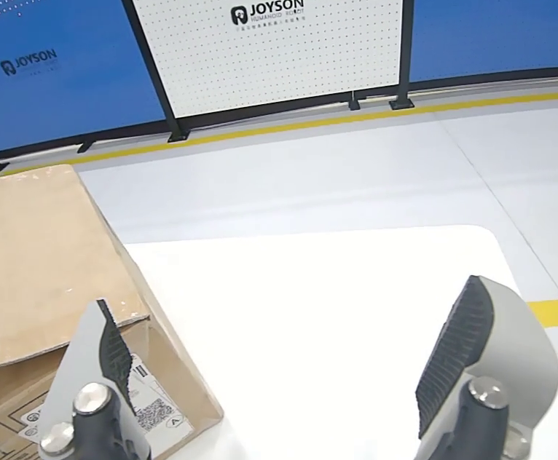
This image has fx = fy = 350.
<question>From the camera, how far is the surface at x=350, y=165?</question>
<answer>5.9 ft</answer>
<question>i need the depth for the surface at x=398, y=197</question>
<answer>5.1 ft</answer>
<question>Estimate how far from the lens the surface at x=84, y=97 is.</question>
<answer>7.8 ft</answer>
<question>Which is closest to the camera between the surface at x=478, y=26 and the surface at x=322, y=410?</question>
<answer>the surface at x=322, y=410</answer>
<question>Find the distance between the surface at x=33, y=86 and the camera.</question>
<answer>7.7 ft</answer>
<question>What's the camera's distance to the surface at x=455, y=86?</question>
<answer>7.6 ft</answer>
